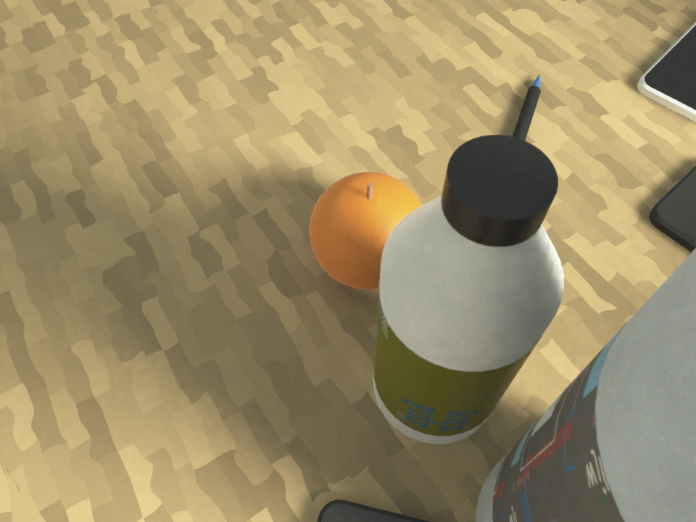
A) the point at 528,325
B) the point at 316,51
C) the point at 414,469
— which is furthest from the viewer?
the point at 316,51

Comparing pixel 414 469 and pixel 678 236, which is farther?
pixel 678 236

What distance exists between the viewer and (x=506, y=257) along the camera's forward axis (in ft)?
0.55

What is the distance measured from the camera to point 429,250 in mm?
177

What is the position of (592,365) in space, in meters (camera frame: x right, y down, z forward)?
(0.063, 0.027, 0.149)

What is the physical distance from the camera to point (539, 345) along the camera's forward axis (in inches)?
12.03

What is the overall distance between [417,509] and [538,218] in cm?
16.8

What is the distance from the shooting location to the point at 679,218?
0.34 metres

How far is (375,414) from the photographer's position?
28.7cm

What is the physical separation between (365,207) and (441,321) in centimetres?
11.3

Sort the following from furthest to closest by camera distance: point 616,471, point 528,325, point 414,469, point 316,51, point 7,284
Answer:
1. point 316,51
2. point 7,284
3. point 414,469
4. point 528,325
5. point 616,471

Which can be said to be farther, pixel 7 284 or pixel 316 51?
pixel 316 51

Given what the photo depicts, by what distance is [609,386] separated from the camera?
0.12 metres

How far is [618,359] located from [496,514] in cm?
12.0

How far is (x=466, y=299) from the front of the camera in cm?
17.4

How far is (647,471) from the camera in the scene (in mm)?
107

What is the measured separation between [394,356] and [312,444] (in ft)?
0.29

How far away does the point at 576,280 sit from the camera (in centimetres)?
32.6

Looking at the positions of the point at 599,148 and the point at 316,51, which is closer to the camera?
the point at 599,148

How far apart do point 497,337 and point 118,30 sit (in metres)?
0.41

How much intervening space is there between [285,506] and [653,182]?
29.2 centimetres

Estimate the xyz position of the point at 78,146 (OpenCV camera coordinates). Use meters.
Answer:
(-0.180, -0.077, 0.385)

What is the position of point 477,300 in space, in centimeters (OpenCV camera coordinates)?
(3.9, 1.2, 17.3)
